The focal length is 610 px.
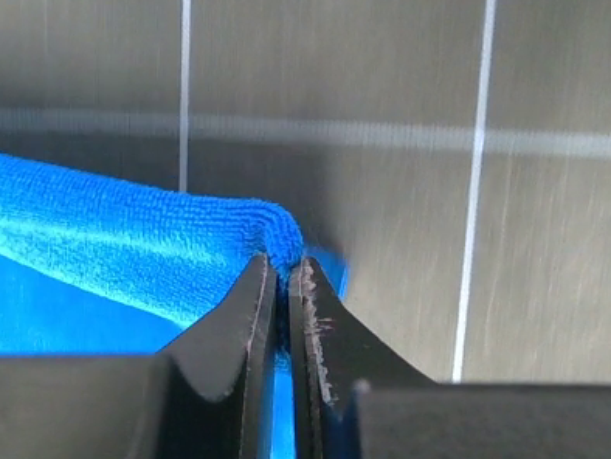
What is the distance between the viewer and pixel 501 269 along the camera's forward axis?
214mm

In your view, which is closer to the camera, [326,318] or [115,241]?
[326,318]

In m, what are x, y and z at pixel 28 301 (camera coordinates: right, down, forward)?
(-0.105, 0.027, 0.228)

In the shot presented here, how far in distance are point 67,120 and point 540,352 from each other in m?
0.193

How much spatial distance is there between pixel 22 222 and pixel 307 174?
9.6cm

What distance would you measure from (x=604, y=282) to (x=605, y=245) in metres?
0.013

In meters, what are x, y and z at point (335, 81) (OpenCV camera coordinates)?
(0.010, -0.052, 0.210)

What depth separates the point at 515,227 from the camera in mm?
211

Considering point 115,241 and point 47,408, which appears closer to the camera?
point 47,408

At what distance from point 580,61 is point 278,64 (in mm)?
101

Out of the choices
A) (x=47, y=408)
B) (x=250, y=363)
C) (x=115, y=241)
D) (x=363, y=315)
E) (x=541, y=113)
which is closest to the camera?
(x=47, y=408)

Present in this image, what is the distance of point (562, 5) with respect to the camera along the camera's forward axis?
0.195 m

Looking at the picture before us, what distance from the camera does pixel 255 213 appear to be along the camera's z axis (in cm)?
15.2

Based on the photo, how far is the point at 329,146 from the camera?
0.703ft

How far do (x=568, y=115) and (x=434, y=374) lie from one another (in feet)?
0.334

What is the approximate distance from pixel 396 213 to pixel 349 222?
17 mm

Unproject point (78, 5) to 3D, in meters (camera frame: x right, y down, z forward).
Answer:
(-0.084, -0.082, 0.217)

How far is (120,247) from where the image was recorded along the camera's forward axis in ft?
0.528

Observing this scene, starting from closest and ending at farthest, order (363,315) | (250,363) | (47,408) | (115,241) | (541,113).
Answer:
(47,408), (250,363), (115,241), (541,113), (363,315)

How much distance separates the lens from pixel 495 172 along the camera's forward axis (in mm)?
208

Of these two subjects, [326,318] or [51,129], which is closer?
[326,318]

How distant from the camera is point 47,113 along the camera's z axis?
227mm

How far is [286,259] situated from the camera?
0.470 feet
